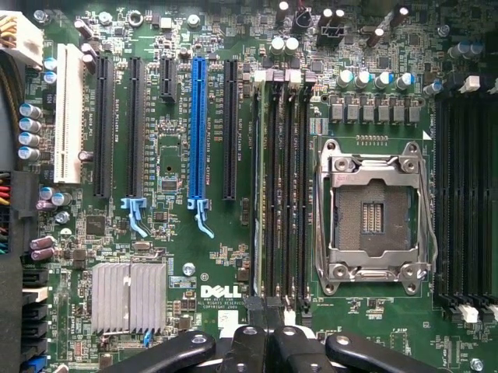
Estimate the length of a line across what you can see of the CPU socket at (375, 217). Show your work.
Real size ≈ 8.4 cm
Endpoints: (375, 155), (375, 281)
Size in pixels = 281 - 155 = 126 px
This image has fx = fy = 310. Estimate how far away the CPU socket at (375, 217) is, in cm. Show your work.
Depth = focal length × real size / size in pixels = 310 × 8.4 / 126 = 20.7 cm
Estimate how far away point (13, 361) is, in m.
0.170
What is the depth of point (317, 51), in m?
0.207
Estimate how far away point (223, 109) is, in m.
0.200
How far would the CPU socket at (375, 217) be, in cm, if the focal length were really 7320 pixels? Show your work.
Depth = focal length × real size / size in pixels = 7320 × 8.4 / 126 = 488.0 cm
